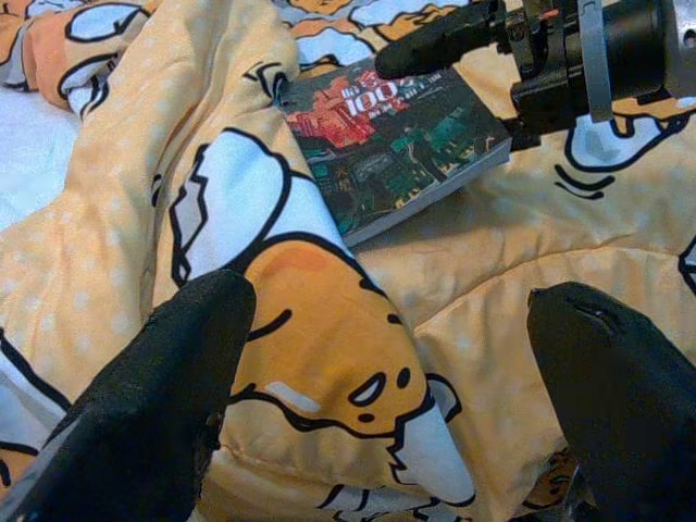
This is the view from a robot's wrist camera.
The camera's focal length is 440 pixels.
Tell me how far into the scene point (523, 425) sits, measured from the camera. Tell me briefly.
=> About 11.9 in.
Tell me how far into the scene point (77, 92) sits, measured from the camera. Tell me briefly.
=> About 17.0 in.
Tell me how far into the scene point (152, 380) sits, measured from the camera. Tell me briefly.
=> About 2.5 in.
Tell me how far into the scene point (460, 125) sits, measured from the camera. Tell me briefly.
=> About 11.8 in.
